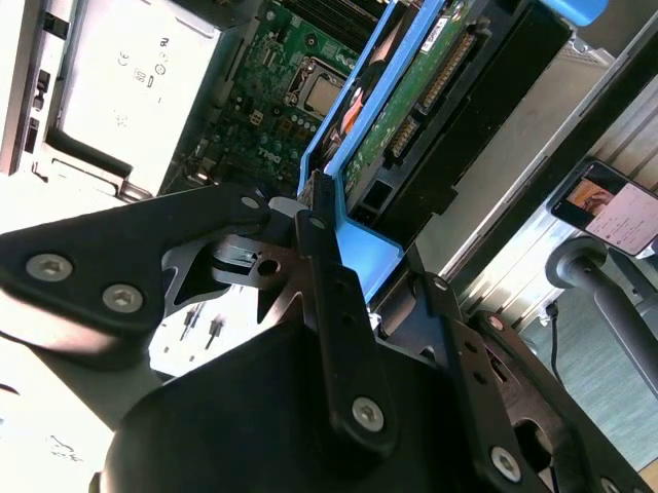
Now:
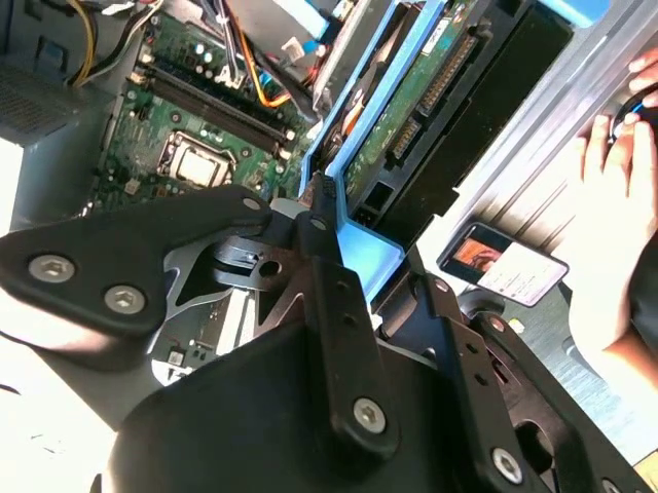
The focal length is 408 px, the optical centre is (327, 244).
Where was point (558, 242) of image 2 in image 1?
out of view
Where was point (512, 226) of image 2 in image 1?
[629, 164]
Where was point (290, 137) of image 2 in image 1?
hidden
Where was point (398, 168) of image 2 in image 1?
moved
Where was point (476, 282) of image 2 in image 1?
[584, 228]
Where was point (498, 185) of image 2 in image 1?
[618, 122]
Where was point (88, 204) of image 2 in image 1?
[203, 141]
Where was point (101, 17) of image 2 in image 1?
out of view
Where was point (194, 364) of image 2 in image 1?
hidden
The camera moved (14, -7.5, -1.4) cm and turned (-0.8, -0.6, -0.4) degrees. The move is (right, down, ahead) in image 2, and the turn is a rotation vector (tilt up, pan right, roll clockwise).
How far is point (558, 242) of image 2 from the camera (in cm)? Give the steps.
Match in image 1: out of view, so can't triangulate
Depth by eye ≈ 50.6 cm
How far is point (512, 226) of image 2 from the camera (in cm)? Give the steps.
Match in image 1: (629, 164)
Lens distortion: small
Without the rotation = (629, 164) rotated by (0.8, 0.6, 0.4) degrees = (637, 160)
Disparity in x = 637 − 512 = 125 px
Pixels from centre = 637 − 327 = 310 px
Depth = (focal length × move right − pixels from centre × move ahead) ÷ disparity = (408 × 14 − 310 × (-1.4)) ÷ 125 = (5712 − (-434)) ÷ 125 = 6146 ÷ 125 = 49.2 cm
